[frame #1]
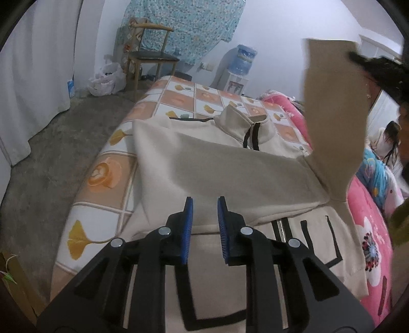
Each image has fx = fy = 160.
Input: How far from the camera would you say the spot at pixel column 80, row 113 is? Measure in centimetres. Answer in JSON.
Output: {"answer_cm": 92.3}
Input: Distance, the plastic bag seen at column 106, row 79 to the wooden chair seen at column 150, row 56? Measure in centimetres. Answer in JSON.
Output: {"answer_cm": 48.3}
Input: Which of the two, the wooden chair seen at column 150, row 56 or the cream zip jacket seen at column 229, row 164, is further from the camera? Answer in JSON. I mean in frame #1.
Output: {"answer": "wooden chair"}
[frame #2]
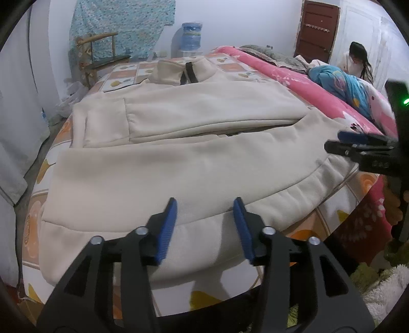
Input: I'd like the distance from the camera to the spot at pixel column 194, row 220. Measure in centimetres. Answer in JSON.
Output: {"answer_cm": 12.2}
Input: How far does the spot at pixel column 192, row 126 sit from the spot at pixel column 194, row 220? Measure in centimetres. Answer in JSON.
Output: {"answer_cm": 11.6}
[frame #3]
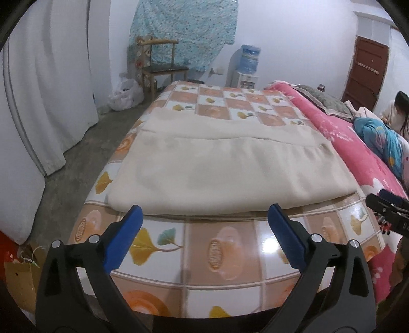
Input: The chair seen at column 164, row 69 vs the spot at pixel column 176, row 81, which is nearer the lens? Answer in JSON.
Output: {"answer": "spot at pixel column 176, row 81"}
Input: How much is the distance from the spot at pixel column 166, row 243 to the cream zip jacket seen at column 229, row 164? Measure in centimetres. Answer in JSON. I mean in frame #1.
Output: {"answer_cm": 22.1}
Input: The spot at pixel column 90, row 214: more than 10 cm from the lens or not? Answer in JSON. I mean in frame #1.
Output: {"answer": true}
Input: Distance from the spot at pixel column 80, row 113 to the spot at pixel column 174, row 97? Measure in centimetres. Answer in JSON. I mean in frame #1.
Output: {"answer_cm": 106.2}
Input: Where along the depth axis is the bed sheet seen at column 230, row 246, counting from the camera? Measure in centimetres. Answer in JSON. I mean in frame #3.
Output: {"answer_cm": 18.5}
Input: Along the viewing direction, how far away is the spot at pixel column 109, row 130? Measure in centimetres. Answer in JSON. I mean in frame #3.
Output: {"answer_cm": 116.5}
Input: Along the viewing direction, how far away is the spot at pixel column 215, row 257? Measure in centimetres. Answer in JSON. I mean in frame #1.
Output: {"answer_cm": 16.8}
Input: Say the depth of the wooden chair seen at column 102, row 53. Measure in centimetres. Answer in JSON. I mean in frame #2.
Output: {"answer_cm": 125.2}
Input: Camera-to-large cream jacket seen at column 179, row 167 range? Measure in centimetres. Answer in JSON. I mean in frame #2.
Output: {"answer_cm": 15.6}
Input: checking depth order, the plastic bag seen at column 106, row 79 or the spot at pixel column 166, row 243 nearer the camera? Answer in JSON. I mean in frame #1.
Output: {"answer": "spot at pixel column 166, row 243"}
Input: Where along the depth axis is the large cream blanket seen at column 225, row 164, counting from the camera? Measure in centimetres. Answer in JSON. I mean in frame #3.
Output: {"answer_cm": 24.3}
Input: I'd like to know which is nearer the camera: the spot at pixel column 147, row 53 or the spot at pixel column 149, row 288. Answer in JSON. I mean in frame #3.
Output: {"answer": "spot at pixel column 149, row 288"}
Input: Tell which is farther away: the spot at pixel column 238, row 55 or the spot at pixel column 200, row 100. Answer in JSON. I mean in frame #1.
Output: {"answer": "spot at pixel column 238, row 55"}
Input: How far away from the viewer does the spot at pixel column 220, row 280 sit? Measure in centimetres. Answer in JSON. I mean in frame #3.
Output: {"answer_cm": 15.1}
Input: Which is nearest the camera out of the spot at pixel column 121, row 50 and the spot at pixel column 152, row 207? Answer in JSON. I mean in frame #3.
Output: {"answer": "spot at pixel column 152, row 207"}
